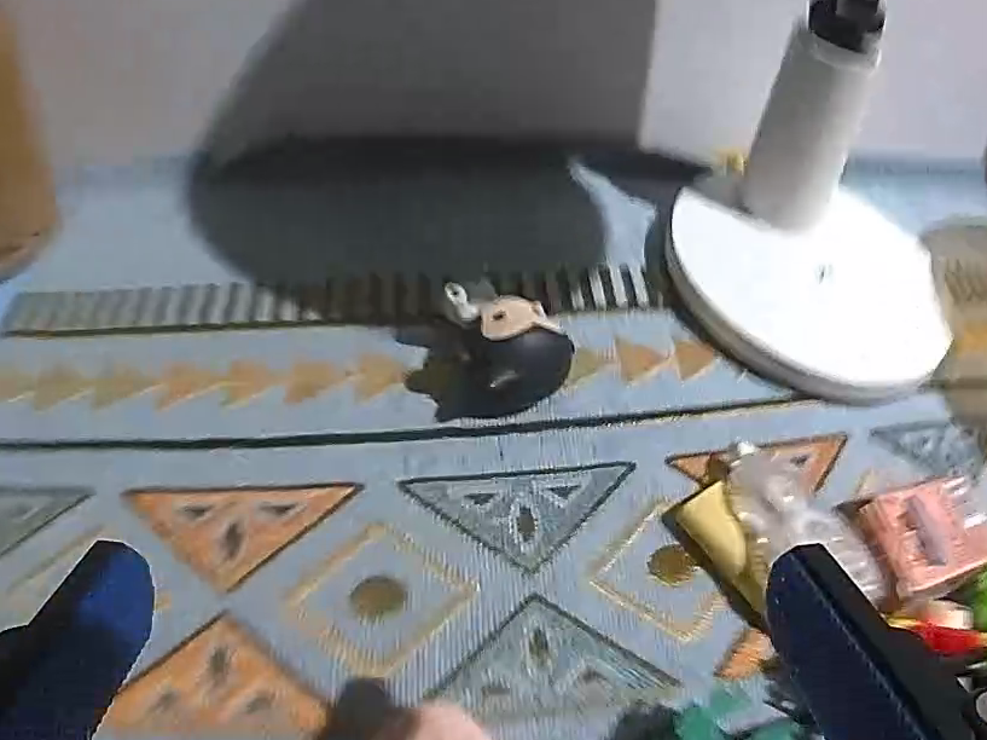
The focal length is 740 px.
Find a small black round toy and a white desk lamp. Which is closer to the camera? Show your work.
Small black round toy: pixel (518, 353), depth ≈ 25.9 cm
White desk lamp: pixel (813, 288), depth ≈ 31.7 cm
Depths: 25.9 < 31.7
Closer: small black round toy
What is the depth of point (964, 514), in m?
0.230
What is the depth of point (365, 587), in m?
0.227
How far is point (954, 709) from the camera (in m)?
0.062
